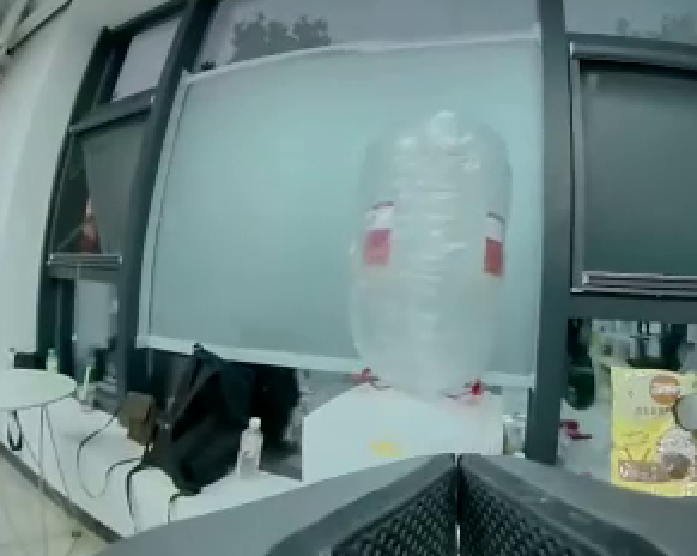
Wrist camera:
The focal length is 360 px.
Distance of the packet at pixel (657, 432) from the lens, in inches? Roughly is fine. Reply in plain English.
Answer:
From where the picture was taken, the packet at pixel (657, 432) is about 7 in away.
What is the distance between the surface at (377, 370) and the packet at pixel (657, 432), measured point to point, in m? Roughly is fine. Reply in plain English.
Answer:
The 3D distance between the surface at (377, 370) and the packet at pixel (657, 432) comes to 0.44 m.
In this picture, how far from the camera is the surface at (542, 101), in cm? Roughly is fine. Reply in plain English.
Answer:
The surface at (542, 101) is at a depth of 107 cm.
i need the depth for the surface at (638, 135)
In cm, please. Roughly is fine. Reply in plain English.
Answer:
Looking through the camera, the surface at (638, 135) is about 95 cm away.
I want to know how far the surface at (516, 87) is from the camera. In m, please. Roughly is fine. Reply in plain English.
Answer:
Looking through the camera, the surface at (516, 87) is about 1.13 m away.
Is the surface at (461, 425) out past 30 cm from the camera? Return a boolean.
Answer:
true
